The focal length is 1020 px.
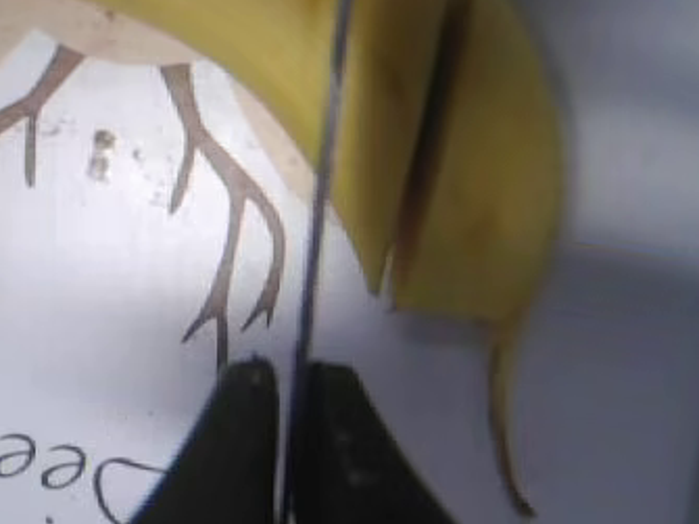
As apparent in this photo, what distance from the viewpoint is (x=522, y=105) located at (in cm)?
15.4

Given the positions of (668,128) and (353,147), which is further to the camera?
(668,128)

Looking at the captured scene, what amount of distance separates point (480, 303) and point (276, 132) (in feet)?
0.15

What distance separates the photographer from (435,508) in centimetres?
9.0

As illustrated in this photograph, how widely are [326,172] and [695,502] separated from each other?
0.279 ft

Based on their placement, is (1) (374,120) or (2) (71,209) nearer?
(1) (374,120)

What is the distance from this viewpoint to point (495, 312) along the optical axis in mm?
161

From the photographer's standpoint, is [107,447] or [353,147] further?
[107,447]

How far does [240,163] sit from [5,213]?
0.144 ft

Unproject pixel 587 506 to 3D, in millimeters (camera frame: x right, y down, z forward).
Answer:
(39, 41, 182)

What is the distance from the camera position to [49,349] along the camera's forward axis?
183 mm

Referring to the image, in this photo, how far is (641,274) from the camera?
0.18m

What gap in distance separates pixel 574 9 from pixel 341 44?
0.05 m

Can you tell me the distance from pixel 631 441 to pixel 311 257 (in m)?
0.06

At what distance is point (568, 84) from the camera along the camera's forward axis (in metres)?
0.17

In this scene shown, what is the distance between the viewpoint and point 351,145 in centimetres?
14.7

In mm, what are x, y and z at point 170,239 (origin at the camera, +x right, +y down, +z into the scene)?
(-32, -4, 179)

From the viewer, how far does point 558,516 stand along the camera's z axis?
0.18 m

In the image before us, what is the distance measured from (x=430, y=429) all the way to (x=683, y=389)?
4.2 centimetres

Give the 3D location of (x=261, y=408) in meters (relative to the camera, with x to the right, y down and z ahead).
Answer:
(-0.009, 0.015, 0.107)

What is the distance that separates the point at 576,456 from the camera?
181mm
